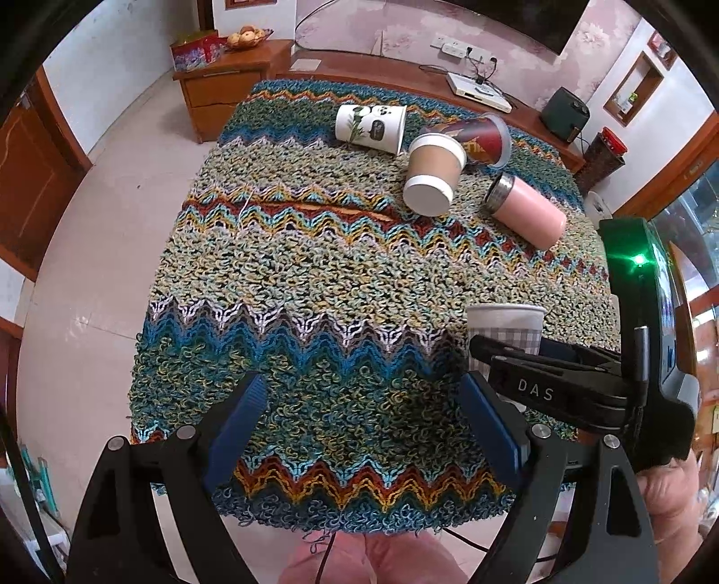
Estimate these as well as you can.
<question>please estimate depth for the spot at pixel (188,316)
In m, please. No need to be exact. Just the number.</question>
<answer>0.24</answer>
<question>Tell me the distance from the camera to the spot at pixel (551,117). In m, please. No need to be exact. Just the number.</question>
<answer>1.05</answer>
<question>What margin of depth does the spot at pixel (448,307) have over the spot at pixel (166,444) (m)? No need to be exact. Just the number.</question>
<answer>0.21</answer>
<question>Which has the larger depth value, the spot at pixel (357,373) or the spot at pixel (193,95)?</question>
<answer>spot at pixel (193,95)</answer>
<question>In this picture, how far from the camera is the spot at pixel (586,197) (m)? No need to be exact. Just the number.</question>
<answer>1.30</answer>
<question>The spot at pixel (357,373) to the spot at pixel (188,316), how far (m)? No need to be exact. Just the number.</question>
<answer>0.18</answer>
